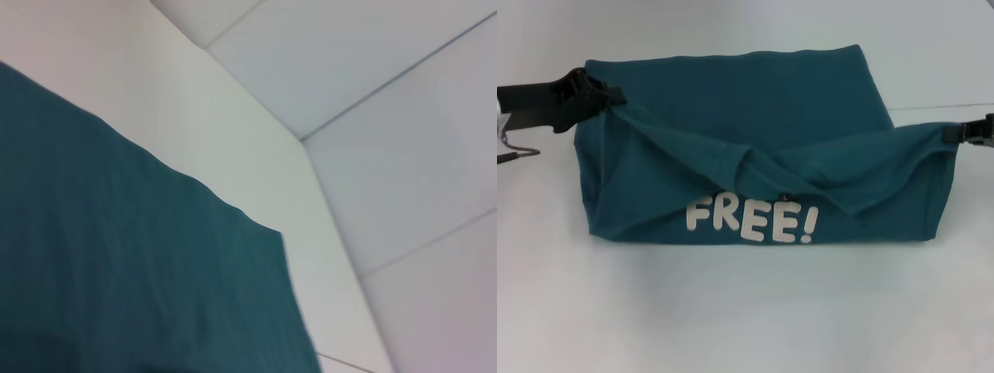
Q: What's the range from the camera to the pale counter near x=234, y=117? I need it in millimeters. Leave out the unit.
A: 854
Q: Next, the distance between the shirt near x=133, y=272 and the spot at x=480, y=359. I need it in millimeters. Leave out the unit.
A: 643
Q: If you measured straight from the spot at x=32, y=351 to the pale counter near x=234, y=117 with a ruler, what would you get? I need it in millimeters. Leave out the unit.
A: 611
